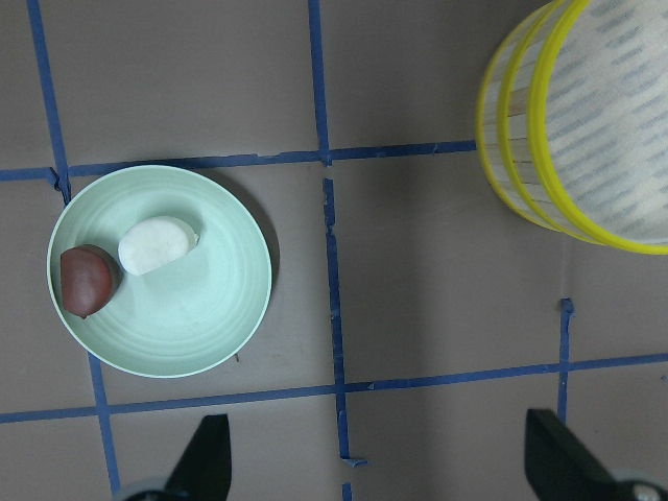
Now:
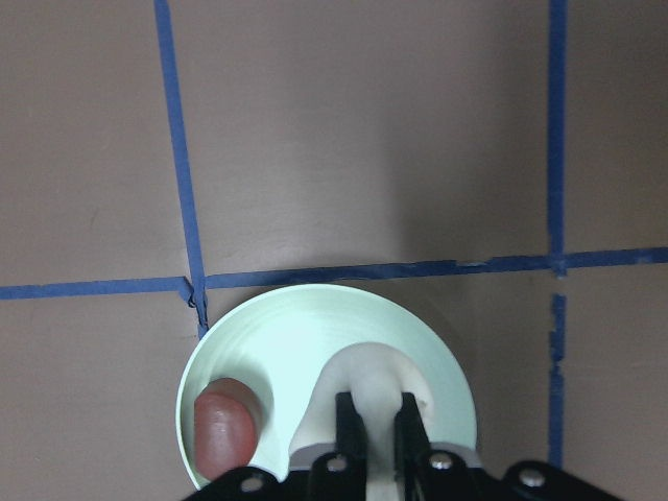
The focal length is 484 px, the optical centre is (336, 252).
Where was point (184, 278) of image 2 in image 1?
[50, 168]
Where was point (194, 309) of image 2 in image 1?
[60, 192]
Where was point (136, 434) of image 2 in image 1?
[14, 298]
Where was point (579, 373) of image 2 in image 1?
[344, 233]
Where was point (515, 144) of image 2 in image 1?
[292, 71]
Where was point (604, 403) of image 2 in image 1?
[362, 254]
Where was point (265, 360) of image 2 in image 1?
[118, 231]
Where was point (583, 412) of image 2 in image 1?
[349, 262]
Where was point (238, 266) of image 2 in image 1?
[94, 159]
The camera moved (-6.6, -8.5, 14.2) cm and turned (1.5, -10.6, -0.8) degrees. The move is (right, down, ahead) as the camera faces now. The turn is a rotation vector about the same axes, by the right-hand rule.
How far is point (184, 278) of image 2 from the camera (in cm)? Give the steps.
In image 1: (50, 168)
Lens distortion: small
With the camera's turn undone = (50, 168) rotated by (-1.5, 10.6, 0.8) degrees = (162, 184)
Disparity in y = 184 - 278 = -94 px
Pixels from centre = 184 - 252 = -68 px
Depth = (focal length * move down - pixels from centre * move ahead) / disparity = (484 * (-8.5) - (-68) * 14.2) / (-94) = (-4114 - (-965.6)) / (-94) = -3148.4 / (-94) = 33.5 cm
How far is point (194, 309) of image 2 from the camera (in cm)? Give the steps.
In image 1: (60, 192)
Lens distortion: small
With the camera's turn undone = (60, 192) rotated by (-1.5, 10.6, 0.8) degrees = (170, 206)
Disparity in y = 206 - 309 = -103 px
Pixels from centre = 206 - 252 = -46 px
Depth = (focal length * move down - pixels from centre * move ahead) / disparity = (484 * (-8.5) - (-46) * 14.2) / (-103) = (-4114 - (-653.2)) / (-103) = -3460.8 / (-103) = 33.6 cm
